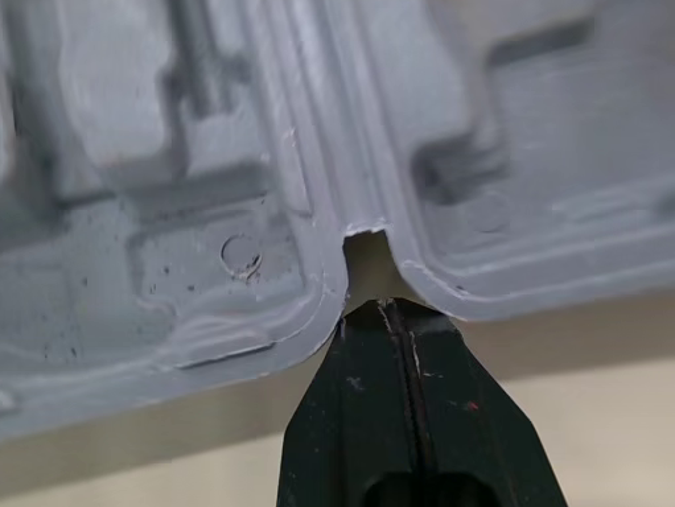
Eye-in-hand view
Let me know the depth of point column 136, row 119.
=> 3.6 in or so.
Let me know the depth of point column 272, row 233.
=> 4.0 in or so.
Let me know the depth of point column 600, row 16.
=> 4.0 in or so.
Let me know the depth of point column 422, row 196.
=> 3.6 in or so.
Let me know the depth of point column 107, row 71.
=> 3.6 in or so.
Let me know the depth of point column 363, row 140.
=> 3.5 in or so.
